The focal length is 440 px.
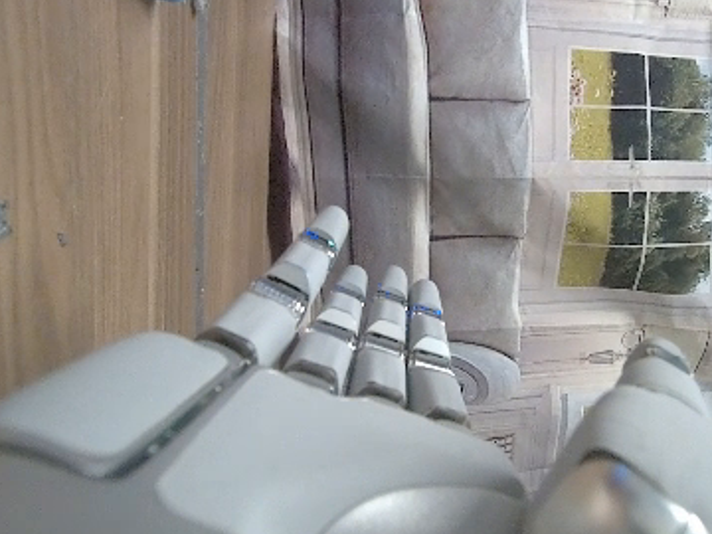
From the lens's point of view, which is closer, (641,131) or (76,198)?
(76,198)

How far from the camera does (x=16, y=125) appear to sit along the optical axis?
8.53 inches

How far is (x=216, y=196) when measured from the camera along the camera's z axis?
0.46 meters

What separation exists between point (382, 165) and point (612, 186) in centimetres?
34.7

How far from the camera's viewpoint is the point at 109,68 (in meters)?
0.28

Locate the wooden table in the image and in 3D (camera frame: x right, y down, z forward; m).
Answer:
(0, 165), at (-0.131, -0.035, 0.209)

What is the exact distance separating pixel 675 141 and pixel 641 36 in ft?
0.51

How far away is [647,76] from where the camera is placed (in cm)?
60.3

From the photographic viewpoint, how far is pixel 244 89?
531 mm

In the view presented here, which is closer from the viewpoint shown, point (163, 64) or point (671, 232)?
point (163, 64)

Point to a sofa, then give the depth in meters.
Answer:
[416,107], 0.625 meters

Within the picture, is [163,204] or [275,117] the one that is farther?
[275,117]

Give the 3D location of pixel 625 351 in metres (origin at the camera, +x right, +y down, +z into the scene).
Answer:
(0.470, 0.135, 0.678)

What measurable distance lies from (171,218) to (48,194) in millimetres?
127

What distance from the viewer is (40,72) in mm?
228

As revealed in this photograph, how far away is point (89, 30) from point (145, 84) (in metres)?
0.06

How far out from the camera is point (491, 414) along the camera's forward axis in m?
0.66

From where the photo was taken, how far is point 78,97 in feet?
0.83

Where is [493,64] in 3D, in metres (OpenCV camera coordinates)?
(0.198, -0.266, 0.613)
